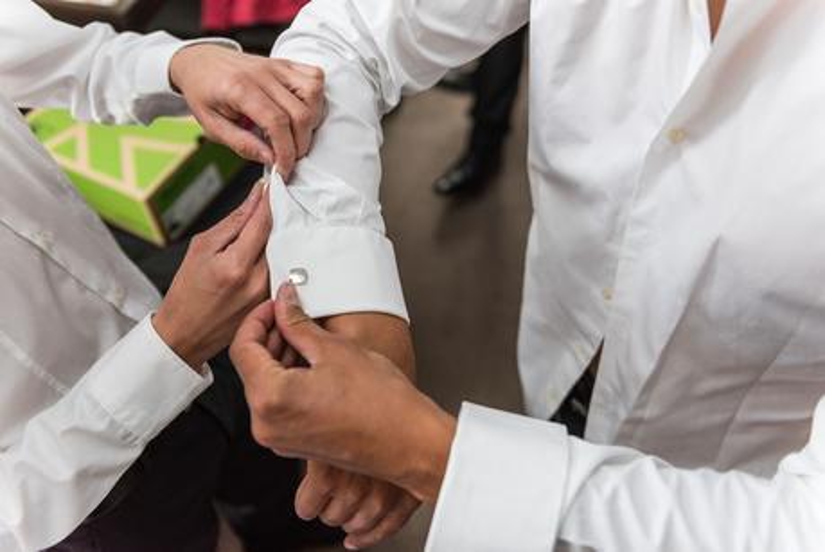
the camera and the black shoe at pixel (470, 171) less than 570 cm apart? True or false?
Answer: True
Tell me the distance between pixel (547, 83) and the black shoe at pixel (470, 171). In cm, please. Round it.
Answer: About 138 cm
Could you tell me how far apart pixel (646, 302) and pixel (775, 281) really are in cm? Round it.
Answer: About 18 cm
